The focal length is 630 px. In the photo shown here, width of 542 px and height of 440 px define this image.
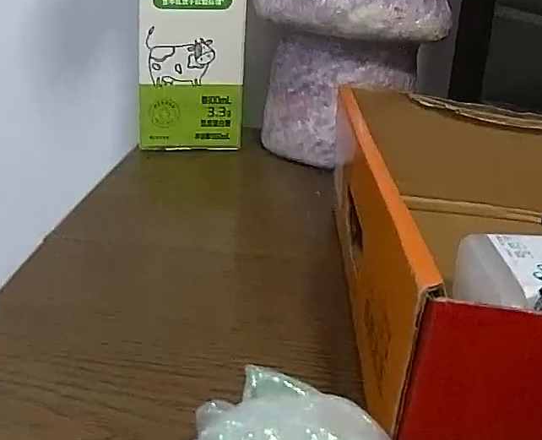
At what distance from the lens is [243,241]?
32.2cm

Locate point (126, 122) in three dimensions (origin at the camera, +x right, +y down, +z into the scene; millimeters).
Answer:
(-129, -91, 556)

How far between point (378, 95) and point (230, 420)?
25.3cm

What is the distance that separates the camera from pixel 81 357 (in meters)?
0.228

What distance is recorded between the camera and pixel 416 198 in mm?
369

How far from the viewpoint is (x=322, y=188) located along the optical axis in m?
0.397

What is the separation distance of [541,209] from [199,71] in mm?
242

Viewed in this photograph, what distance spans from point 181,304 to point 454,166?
0.188 m

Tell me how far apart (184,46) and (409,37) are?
14.9 cm

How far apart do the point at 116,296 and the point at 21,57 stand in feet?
1.220

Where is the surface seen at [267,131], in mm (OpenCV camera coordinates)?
(-3, -64, 449)

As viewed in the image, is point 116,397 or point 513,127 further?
point 513,127

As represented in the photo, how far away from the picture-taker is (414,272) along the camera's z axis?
14.8 cm

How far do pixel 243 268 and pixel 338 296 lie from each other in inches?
1.88

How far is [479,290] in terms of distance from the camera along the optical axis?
8.92 inches

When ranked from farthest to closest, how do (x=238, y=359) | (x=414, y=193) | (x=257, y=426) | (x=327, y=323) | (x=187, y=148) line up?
(x=187, y=148) → (x=414, y=193) → (x=327, y=323) → (x=238, y=359) → (x=257, y=426)

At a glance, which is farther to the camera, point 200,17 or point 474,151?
point 200,17

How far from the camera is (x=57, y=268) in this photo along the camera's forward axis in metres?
0.291

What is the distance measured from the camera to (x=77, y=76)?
0.544 meters

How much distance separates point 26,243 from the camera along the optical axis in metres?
0.624

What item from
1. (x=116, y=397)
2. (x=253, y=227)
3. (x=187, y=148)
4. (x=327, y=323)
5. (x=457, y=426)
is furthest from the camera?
(x=187, y=148)

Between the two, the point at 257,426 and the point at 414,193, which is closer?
the point at 257,426

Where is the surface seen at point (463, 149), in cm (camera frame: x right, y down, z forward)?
(11.1, -4.4, 35.7)
